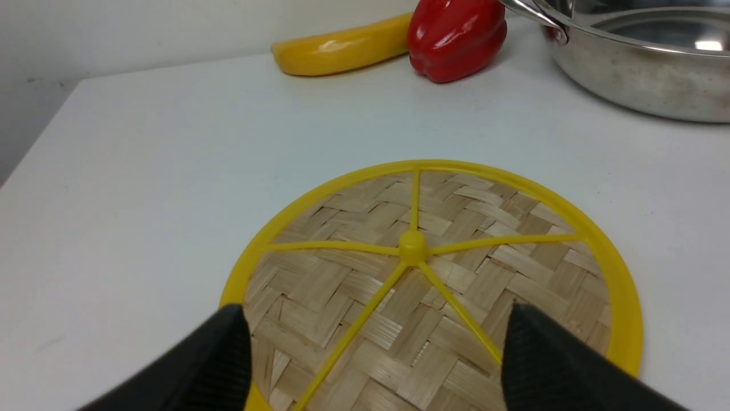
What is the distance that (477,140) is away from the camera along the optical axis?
37.6 centimetres

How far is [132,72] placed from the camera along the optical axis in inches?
20.34

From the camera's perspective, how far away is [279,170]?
1.225 ft

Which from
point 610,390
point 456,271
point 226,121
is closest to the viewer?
point 610,390

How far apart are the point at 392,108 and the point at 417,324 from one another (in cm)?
22.4

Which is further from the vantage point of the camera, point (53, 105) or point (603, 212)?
point (53, 105)

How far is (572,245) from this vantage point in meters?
0.283

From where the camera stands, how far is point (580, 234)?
29.0cm

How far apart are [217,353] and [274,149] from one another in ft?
1.027

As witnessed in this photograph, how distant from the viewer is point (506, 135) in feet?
1.239

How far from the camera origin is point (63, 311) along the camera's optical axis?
11.58 inches

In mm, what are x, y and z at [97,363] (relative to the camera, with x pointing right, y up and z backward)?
(-139, -78, -267)

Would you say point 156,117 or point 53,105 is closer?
point 156,117

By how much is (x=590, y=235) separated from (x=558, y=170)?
0.067m

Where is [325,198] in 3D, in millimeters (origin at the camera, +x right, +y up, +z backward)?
(-28, 9, -337)

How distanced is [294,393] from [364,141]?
0.207 metres

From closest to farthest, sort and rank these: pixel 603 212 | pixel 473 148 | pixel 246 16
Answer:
pixel 603 212
pixel 473 148
pixel 246 16

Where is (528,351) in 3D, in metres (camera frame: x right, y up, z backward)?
(0.032, -0.028, -0.103)

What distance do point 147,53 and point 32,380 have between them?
1.134ft

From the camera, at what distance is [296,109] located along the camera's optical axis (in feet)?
1.428

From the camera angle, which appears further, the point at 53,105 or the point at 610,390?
the point at 53,105

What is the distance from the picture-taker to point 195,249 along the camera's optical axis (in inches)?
12.66

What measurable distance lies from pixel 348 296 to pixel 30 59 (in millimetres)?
435
